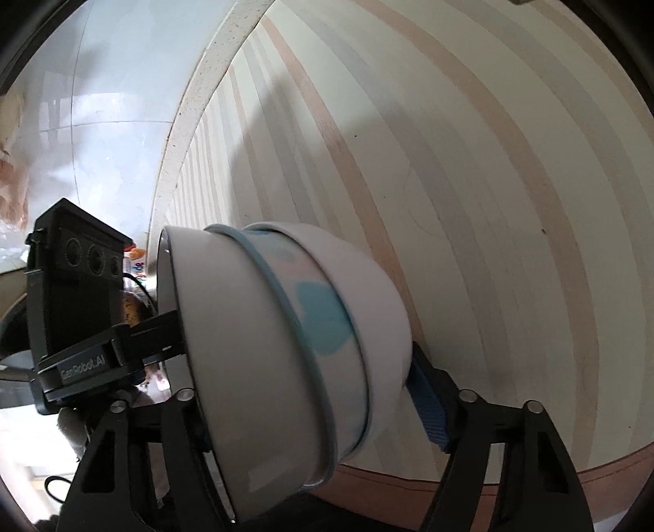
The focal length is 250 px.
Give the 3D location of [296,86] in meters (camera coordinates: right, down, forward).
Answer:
(-0.022, -0.139, 0.145)

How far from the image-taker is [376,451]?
13.6cm

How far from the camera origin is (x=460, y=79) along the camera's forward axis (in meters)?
0.074

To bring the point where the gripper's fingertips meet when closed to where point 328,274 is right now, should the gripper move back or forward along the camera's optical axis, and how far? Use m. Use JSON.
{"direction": "back", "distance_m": 0.047}

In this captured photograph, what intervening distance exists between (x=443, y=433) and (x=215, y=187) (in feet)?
0.966

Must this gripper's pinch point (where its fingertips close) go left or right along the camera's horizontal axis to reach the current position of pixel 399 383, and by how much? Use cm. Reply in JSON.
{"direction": "right", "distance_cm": 2.6}

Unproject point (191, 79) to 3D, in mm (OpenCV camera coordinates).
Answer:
(-186, -271, 228)

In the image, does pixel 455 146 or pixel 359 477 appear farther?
pixel 359 477

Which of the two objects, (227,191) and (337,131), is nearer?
(337,131)

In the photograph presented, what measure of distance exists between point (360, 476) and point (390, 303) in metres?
0.155

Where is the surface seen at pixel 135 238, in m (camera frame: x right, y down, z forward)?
(-0.511, -0.103, 0.526)

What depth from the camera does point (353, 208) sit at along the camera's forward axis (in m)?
0.128

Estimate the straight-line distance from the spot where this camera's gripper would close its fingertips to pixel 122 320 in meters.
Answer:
0.149

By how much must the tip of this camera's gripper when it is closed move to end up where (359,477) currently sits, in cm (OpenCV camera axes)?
(2.4, 12.0, 2.1)

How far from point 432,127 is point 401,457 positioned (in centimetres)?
18.1

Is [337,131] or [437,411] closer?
[437,411]

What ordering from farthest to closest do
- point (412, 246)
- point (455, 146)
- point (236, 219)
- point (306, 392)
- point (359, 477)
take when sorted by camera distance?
1. point (236, 219)
2. point (359, 477)
3. point (412, 246)
4. point (455, 146)
5. point (306, 392)

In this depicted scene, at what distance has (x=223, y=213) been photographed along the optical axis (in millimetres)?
241

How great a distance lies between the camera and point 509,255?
7.8cm

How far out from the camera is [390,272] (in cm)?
11.8

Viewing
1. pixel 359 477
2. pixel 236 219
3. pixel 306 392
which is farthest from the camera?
pixel 236 219

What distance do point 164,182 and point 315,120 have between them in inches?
16.28

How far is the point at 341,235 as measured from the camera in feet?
0.448

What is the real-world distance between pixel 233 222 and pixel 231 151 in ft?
0.247

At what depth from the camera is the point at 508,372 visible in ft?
0.264

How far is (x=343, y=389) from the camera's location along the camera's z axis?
0.071 metres
